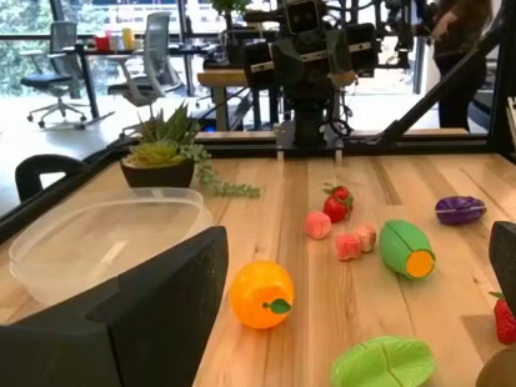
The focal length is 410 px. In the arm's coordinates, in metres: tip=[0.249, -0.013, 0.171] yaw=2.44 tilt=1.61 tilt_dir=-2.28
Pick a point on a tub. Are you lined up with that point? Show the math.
Tub: pixel (104, 240)
Spot straight below the gripper: below the picture
Error right in the picture ≈ -0.260 m
Error up in the picture ≈ 0.323 m
Picture right, in the arm's axes = (cos(yaw), sin(yaw)) = (cos(2.44), sin(2.44)) = (-0.764, 0.645)
Picture up, in the arm's axes = (-sin(yaw), cos(yaw)) = (-0.645, -0.764)
Move = error right × picture right + error up × picture up = -0.260 × (-0.764, 0.645) + 0.323 × (-0.645, -0.764) = (-0.010, -0.414) m
New position = tip + move = (0.249, -0.013) + (-0.010, -0.414) = (0.239, -0.427) m
Length of the move = √((-0.010)² + (-0.414)²) = 0.414 m
Lined up (within 0.02 m)? 0.414 ≥ 0.02, so no
